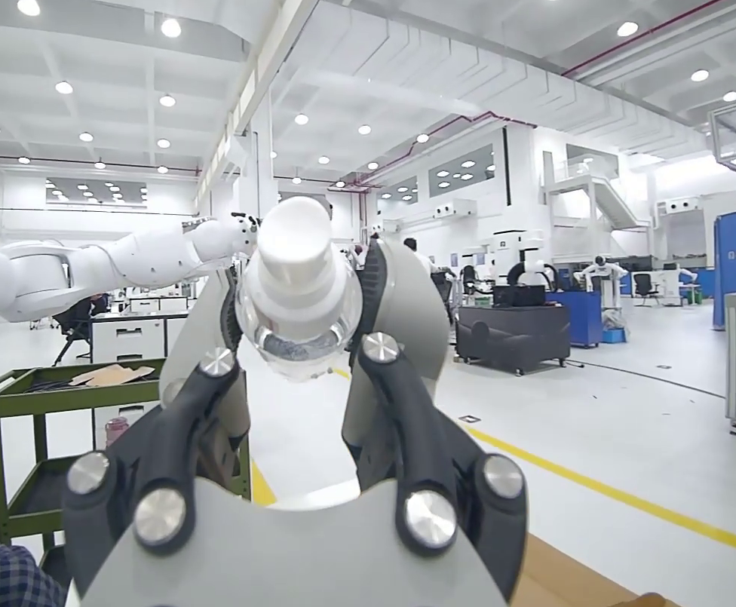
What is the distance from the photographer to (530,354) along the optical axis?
3377 mm

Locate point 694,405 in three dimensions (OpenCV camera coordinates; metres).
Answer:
(2.075, 0.649, 2.501)

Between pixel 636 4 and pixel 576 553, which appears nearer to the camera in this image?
pixel 576 553

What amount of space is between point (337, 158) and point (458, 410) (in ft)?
17.550

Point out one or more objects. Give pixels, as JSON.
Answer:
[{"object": "bottle", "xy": [294, 248]}]

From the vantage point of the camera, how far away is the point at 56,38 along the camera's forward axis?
2.989 m

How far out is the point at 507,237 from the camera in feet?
11.894

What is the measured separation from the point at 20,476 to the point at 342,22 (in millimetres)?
3948

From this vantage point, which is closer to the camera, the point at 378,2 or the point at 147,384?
the point at 147,384

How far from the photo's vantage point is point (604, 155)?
587.7 centimetres

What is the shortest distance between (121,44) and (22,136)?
3373 mm

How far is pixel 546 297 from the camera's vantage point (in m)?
3.959

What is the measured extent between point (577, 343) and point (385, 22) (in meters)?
3.702

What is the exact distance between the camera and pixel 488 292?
151.32 inches

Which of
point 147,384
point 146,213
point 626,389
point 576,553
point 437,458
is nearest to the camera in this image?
point 437,458

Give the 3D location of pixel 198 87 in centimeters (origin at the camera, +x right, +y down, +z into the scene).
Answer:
(-222.8, -284.0, 422.0)

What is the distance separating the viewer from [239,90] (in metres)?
4.274

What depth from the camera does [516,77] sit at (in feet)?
12.588
